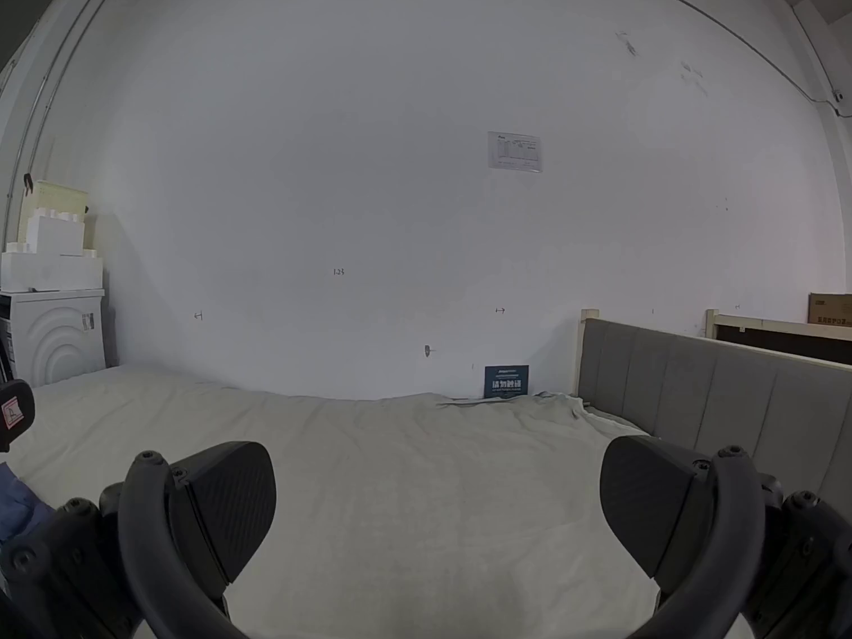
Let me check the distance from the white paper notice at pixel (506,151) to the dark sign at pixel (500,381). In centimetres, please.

91.8 centimeters

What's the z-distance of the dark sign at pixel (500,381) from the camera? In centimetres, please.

120.4 centimeters

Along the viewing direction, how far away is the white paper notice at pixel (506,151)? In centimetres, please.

120.2 centimeters

